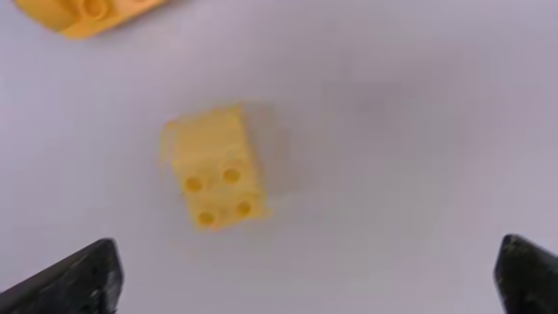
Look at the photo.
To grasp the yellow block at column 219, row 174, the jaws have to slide left.
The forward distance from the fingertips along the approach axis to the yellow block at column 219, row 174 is 6.3 centimeters.
